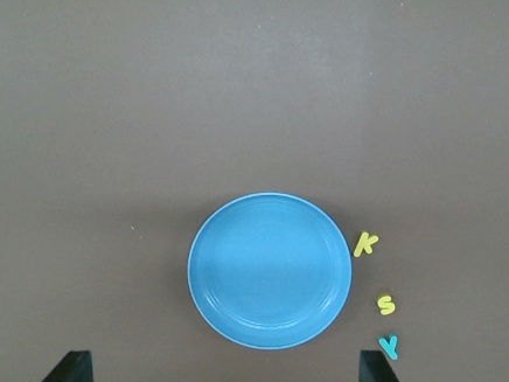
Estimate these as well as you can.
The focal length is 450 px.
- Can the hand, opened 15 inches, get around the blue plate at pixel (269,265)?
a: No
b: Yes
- b: Yes
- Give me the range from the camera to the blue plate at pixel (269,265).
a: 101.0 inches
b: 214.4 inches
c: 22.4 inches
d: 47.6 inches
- c: 22.4 inches
